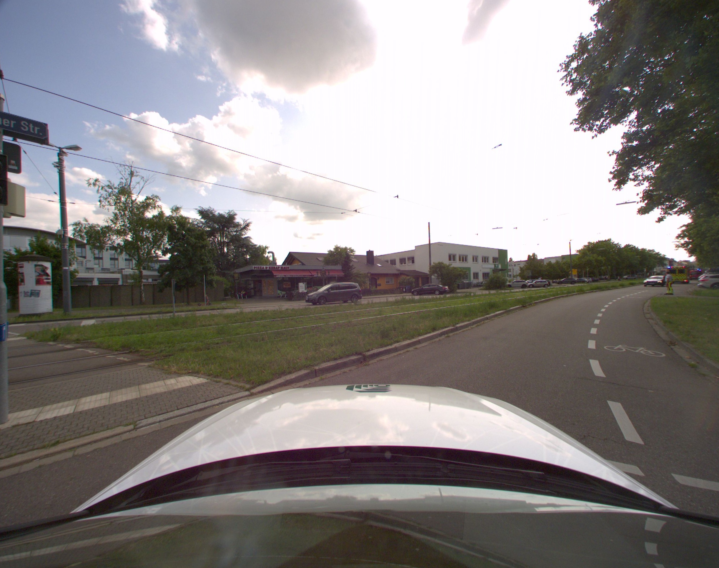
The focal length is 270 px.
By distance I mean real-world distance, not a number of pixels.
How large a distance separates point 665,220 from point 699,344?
15.3 metres

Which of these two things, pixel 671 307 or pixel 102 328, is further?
pixel 671 307

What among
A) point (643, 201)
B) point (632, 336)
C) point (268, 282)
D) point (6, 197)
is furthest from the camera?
point (268, 282)

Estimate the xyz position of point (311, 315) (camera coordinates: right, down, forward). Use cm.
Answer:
(-258, 162, 1319)

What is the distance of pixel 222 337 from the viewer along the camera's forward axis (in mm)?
7805

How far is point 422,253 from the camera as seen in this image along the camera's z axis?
185 feet

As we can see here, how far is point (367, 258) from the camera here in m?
50.6

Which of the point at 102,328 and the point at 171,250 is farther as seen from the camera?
the point at 171,250

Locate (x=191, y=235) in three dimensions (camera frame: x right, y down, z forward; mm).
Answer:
(-16710, -4451, 25977)

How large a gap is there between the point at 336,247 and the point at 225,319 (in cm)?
2776

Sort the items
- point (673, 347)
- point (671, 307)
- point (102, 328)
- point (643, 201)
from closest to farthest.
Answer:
1. point (673, 347)
2. point (102, 328)
3. point (671, 307)
4. point (643, 201)

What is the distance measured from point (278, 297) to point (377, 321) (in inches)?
1021

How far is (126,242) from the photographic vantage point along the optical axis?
25.6 meters

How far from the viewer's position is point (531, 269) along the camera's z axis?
72.9 meters

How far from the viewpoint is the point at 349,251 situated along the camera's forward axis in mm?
39741

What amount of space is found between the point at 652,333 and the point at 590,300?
436 inches

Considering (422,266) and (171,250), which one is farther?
(422,266)

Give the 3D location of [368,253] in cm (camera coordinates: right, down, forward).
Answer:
(70, -526, 5037)

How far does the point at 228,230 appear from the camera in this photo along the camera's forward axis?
54.7 m

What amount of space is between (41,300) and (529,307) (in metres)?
30.9

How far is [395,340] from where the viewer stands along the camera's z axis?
6.38 m

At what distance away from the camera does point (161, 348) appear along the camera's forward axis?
21.8 ft

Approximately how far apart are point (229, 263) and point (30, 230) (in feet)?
94.3
